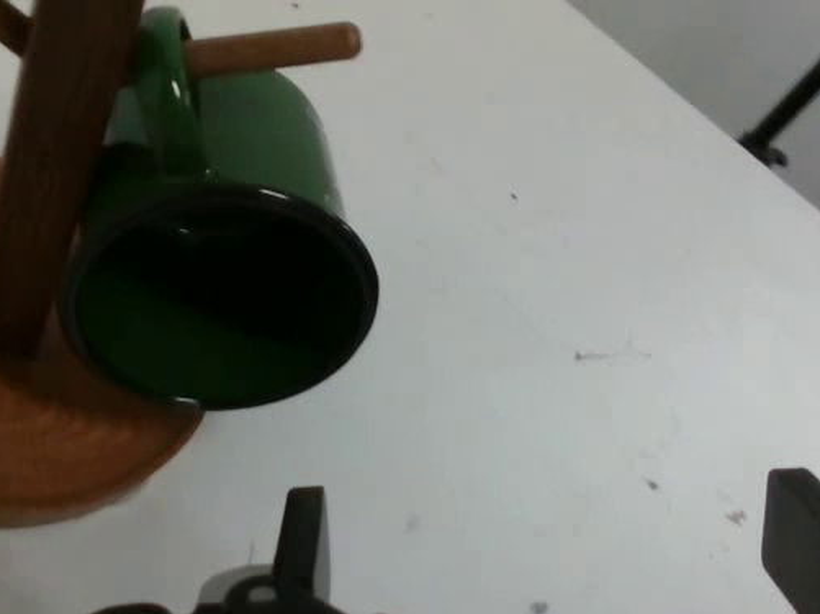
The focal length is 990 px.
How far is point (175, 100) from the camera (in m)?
0.249
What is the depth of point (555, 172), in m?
0.575
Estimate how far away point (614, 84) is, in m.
0.658
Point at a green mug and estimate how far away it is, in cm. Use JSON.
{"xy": [221, 287], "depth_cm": 33.8}
